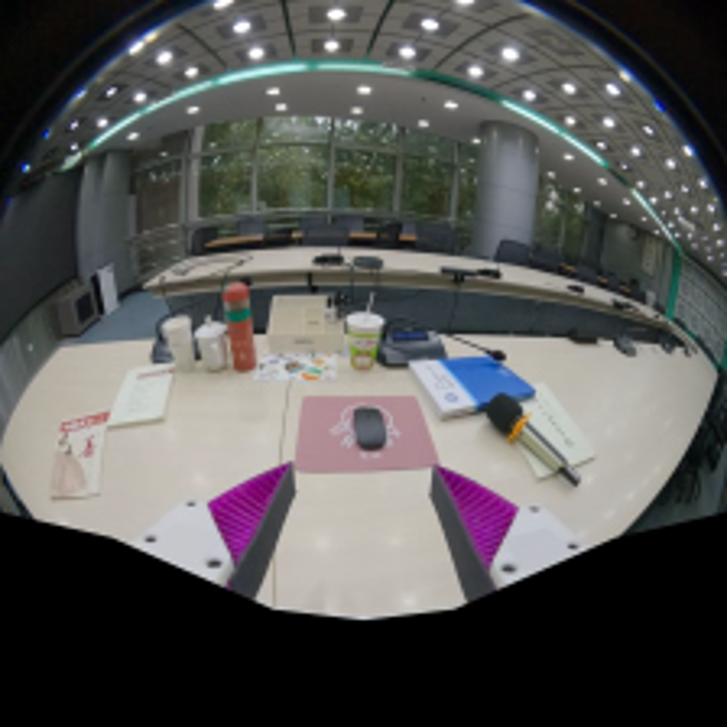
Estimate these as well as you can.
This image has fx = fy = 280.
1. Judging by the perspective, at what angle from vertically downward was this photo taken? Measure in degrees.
59 degrees
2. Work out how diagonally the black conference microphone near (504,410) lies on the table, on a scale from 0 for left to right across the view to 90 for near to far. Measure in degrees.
54 degrees
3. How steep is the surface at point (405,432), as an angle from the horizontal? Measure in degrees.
1 degree
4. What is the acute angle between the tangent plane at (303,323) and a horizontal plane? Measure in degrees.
28 degrees
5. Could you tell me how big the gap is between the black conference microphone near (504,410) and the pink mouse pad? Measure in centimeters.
12 cm
